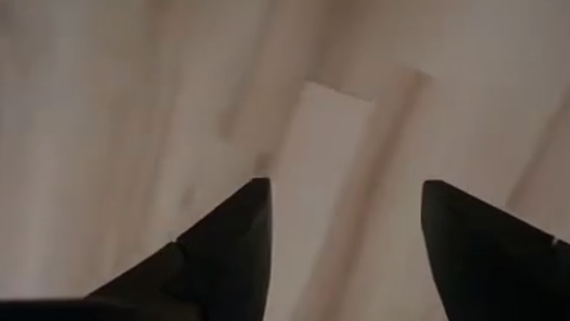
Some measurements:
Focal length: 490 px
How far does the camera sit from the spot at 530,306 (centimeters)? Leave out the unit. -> 6.6
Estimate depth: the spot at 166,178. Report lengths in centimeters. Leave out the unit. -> 31.6
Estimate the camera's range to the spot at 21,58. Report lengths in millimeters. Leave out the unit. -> 303
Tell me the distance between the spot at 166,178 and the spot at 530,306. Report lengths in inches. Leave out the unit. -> 10.7
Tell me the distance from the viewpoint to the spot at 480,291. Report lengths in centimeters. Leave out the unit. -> 8.0
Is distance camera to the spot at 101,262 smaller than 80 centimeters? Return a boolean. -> True
